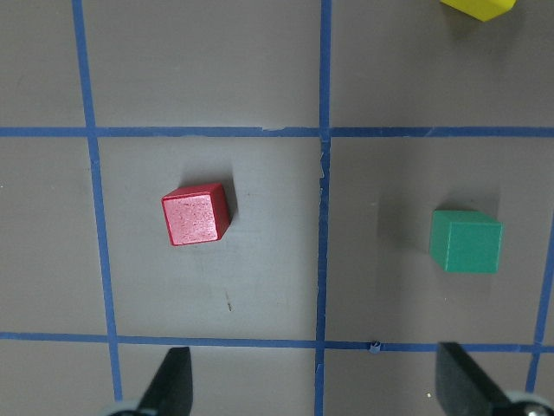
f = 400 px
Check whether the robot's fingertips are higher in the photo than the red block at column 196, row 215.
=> No.
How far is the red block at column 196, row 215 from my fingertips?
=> Roughly 23.8 centimeters.
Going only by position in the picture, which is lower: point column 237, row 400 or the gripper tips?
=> Point column 237, row 400.
